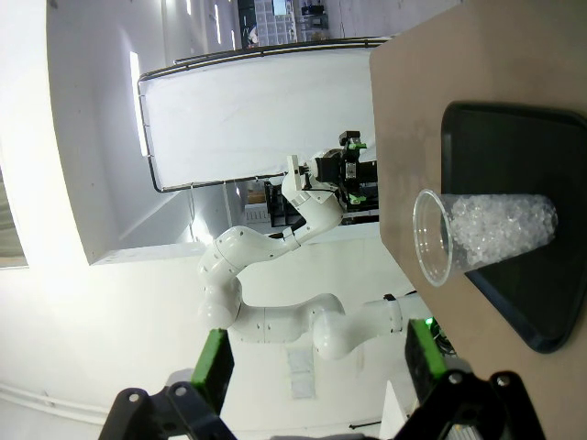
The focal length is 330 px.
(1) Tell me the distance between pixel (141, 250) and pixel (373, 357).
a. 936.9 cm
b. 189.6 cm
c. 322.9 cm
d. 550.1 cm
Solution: b.
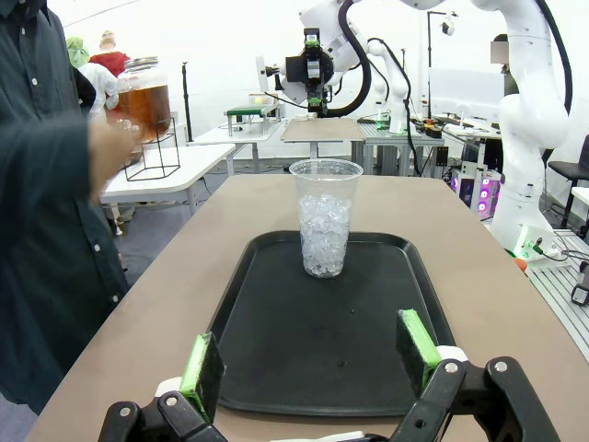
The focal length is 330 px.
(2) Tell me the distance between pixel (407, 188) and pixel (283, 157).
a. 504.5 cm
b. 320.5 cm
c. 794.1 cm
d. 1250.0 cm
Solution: b.
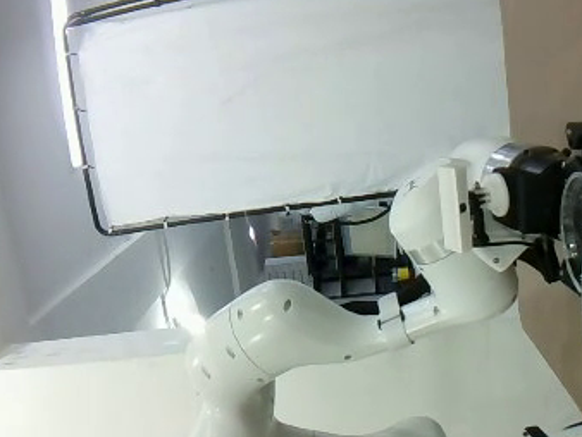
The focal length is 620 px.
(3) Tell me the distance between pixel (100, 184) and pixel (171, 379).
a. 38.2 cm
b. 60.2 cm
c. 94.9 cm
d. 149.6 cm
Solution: c.
